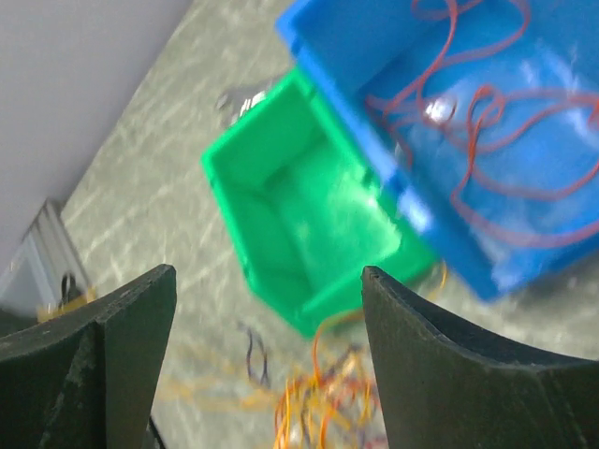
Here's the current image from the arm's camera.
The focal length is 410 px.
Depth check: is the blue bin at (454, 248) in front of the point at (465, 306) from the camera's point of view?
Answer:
Yes.
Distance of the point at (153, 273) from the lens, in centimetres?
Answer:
12.7 cm.
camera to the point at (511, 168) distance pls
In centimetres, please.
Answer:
29.6 cm.
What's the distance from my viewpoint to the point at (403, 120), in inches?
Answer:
13.7 in.
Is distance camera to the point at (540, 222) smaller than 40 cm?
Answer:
Yes.
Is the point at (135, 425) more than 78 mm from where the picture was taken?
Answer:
Yes.
